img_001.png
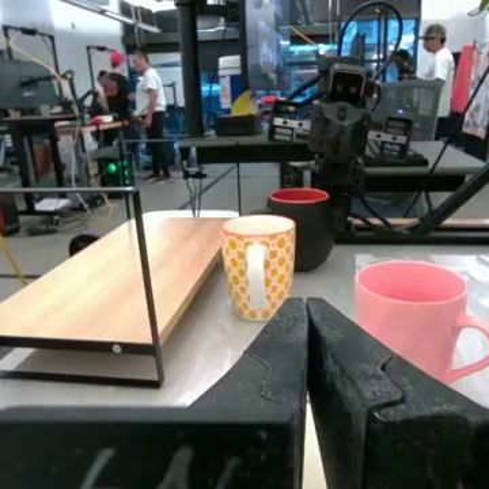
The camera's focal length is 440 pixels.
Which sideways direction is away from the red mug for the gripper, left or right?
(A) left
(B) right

A

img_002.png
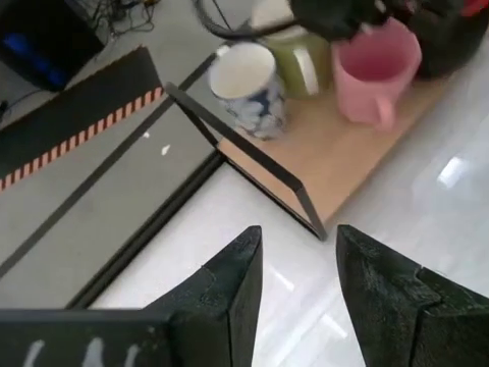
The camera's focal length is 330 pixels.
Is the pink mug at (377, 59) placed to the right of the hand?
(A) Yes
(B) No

A

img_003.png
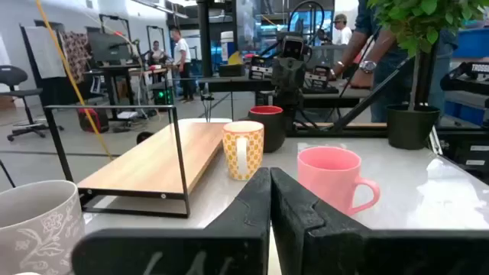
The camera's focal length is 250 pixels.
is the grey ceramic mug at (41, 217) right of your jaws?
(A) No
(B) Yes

A

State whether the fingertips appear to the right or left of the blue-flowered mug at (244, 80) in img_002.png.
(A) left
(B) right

B

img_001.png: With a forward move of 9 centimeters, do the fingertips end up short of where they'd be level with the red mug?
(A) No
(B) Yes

B

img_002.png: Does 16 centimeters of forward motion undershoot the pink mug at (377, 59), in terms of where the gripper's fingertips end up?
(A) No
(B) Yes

B

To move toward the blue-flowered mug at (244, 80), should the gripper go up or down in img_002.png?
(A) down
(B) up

B

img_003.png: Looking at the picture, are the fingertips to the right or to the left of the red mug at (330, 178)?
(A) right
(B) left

B

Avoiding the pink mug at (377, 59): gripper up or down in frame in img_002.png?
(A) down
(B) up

A

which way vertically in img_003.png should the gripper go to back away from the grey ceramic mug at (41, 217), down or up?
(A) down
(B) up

B

